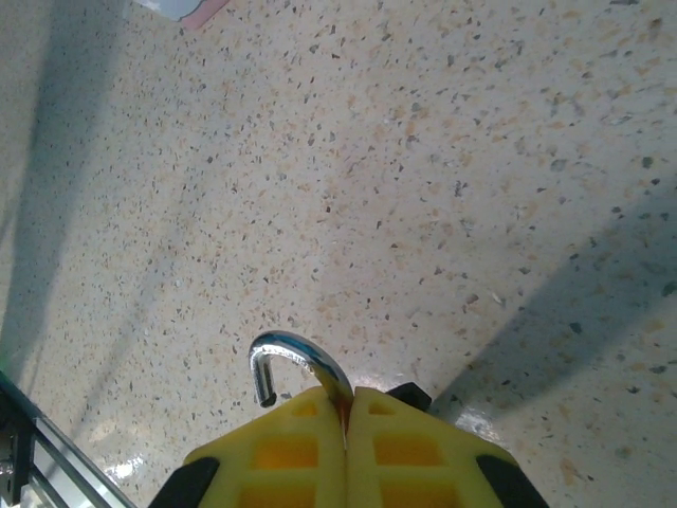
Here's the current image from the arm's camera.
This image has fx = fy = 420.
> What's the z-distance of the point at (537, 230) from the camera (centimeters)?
10.4 cm.
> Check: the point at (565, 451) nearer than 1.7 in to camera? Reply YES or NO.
NO.
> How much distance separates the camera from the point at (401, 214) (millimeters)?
129 mm.
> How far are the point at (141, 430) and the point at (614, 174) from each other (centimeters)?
24.3 cm.
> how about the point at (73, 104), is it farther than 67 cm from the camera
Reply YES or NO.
NO.
